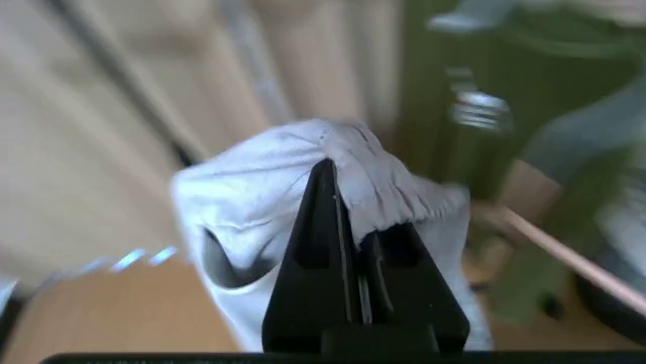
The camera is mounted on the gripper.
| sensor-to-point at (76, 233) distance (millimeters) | 1169 |
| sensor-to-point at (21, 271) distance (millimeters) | 1349 |
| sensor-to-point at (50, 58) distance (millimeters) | 612 |
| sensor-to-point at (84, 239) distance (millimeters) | 1210 |
